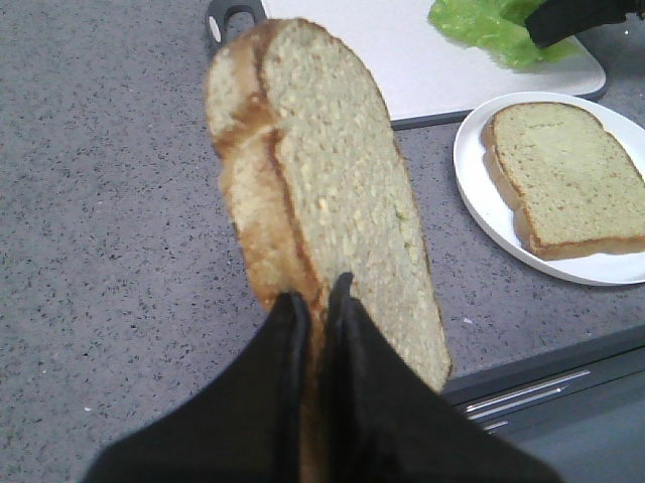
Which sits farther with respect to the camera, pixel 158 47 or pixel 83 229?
pixel 158 47

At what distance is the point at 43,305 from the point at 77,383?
5.6 cm

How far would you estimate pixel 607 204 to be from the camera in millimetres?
356

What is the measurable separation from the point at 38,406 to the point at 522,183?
0.335m

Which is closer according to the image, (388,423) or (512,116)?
(388,423)

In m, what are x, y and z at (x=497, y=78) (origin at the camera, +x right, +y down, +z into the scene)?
(0.159, -0.128, 0.453)

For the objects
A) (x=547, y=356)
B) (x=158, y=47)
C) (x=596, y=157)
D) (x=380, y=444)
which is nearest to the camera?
(x=380, y=444)

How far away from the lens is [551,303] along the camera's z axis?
1.081 ft

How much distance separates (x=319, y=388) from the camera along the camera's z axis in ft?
0.344

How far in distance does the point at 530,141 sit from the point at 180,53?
1.004 feet

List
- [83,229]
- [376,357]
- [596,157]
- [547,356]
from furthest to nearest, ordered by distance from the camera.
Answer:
[596,157] > [83,229] > [547,356] > [376,357]

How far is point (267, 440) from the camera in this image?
0.060m

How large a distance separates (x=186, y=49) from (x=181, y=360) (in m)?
0.288

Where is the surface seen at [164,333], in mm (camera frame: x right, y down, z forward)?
(-94, 68, 294)

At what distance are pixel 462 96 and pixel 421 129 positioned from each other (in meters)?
0.054

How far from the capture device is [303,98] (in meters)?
0.122

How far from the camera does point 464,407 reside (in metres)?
0.287

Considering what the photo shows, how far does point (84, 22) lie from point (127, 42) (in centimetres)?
5.0

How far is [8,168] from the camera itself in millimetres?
353

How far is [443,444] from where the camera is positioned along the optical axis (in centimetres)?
6.1

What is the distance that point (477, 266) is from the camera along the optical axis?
341mm

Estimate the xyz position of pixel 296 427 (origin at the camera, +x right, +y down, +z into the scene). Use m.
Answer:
(-0.004, 0.035, 0.084)

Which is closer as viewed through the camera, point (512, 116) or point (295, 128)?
point (295, 128)
